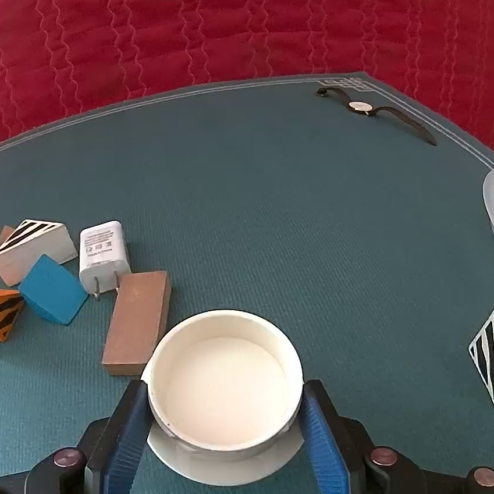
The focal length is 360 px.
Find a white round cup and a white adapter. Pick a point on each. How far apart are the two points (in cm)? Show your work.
White round cup: pixel (224, 377), depth ≈ 12.1 cm
White adapter: pixel (105, 262), depth ≈ 19.9 cm
Gap in the image plane ≈ 8.5 cm
Depth gap = 19.9 − 12.1 = 7.8 cm
Total distance = √(gap in the image plane² + depth gap²) = √(8.5² + 7.8²) = 11.5 cm
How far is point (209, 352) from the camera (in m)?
0.126
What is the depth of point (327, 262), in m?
0.215
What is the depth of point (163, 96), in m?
0.455
